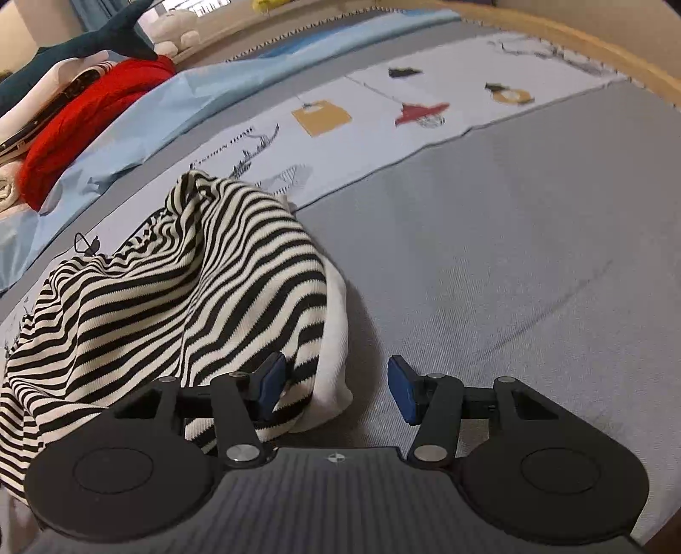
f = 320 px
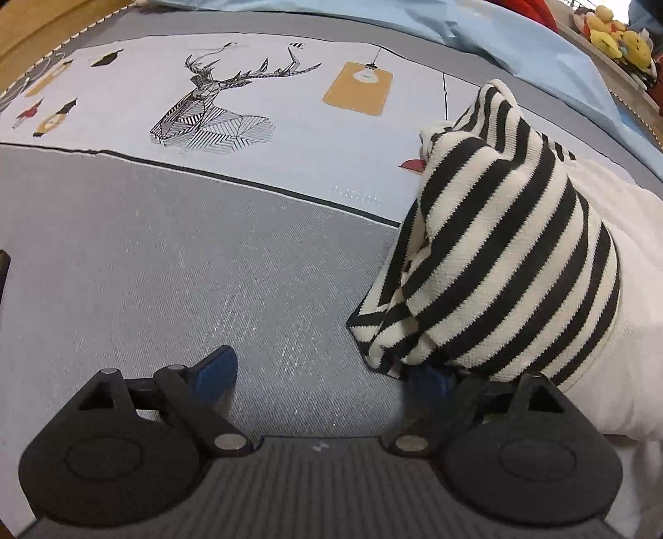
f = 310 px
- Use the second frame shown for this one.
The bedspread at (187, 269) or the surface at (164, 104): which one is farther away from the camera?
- The surface at (164, 104) is the more distant one.
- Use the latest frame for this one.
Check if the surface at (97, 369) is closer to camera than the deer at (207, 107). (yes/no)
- yes
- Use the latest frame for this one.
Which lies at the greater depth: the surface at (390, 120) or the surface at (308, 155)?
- The surface at (390, 120).
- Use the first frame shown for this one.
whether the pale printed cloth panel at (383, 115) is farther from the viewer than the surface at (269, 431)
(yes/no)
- yes
